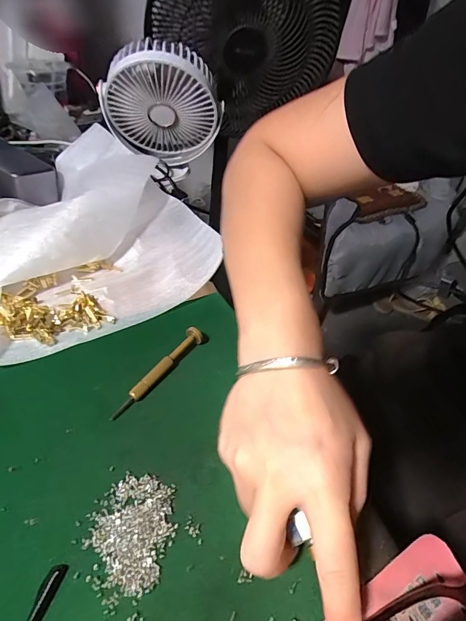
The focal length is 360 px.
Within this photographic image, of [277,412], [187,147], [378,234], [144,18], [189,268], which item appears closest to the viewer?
[277,412]

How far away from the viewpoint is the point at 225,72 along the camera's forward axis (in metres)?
0.798

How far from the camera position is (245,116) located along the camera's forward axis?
0.930 metres

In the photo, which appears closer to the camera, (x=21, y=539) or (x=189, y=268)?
(x=21, y=539)

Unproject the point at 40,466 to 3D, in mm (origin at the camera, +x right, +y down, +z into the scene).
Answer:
(-121, 98, 225)

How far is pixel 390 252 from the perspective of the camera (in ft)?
3.869

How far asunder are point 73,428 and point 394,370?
31.4 centimetres

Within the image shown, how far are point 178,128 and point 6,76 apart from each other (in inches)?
12.91

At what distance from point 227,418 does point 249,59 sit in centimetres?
86.0

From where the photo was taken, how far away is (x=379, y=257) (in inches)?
46.47

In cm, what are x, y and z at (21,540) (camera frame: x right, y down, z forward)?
(-11.6, 12.7, 19.7)

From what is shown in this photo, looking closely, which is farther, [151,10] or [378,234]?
[378,234]

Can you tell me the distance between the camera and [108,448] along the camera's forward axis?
0.236 meters

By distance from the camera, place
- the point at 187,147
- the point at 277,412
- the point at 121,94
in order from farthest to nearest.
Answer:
the point at 187,147 → the point at 121,94 → the point at 277,412

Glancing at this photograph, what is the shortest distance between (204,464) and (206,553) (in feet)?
0.160

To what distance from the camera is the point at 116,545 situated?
196 millimetres

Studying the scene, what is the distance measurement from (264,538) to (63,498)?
12.6 centimetres

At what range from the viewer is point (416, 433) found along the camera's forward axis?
32.0 cm

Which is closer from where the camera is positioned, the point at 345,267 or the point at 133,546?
the point at 133,546

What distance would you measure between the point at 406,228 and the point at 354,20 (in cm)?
71.9

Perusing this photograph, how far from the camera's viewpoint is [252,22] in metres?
0.752

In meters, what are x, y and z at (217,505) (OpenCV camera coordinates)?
(-0.009, 0.117, 0.215)

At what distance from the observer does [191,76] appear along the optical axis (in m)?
0.447
